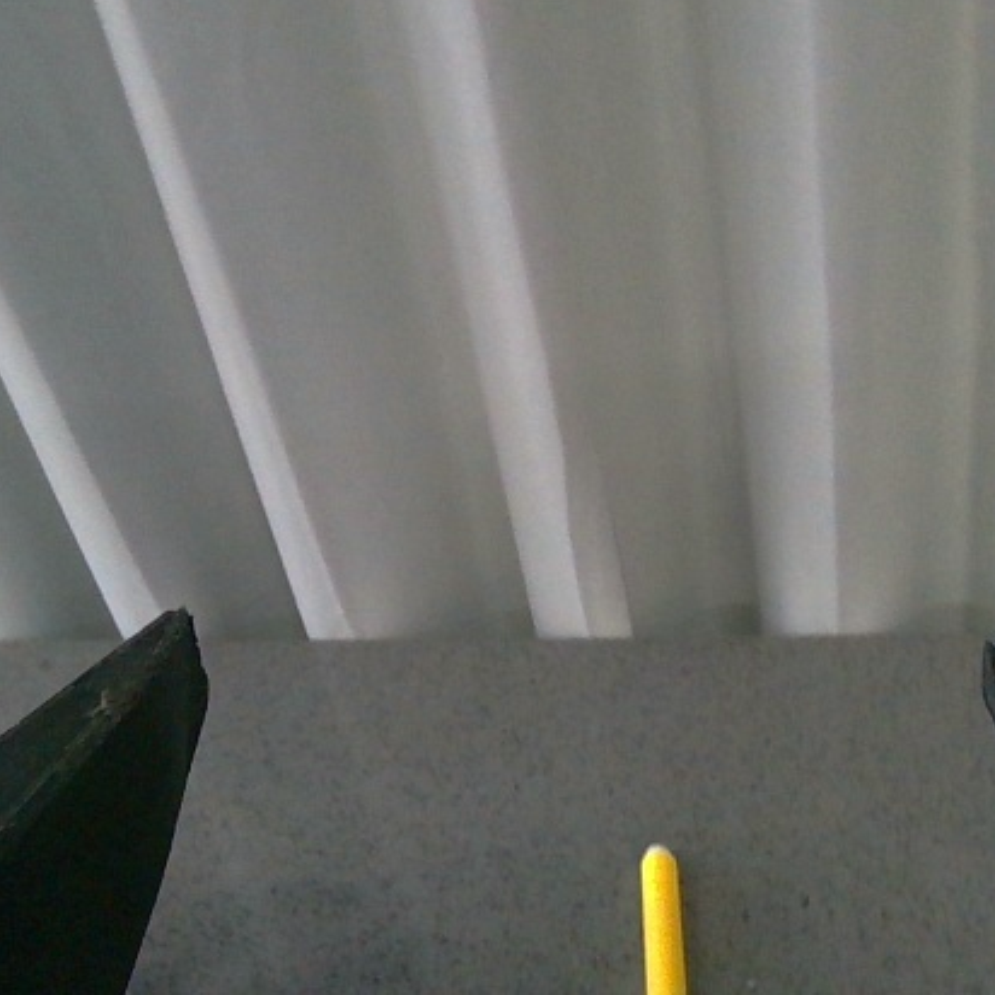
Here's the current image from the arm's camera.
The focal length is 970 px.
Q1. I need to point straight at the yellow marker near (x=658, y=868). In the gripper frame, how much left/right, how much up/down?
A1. right 61 mm, then down 311 mm

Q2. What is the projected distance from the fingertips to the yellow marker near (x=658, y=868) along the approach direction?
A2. about 193 mm

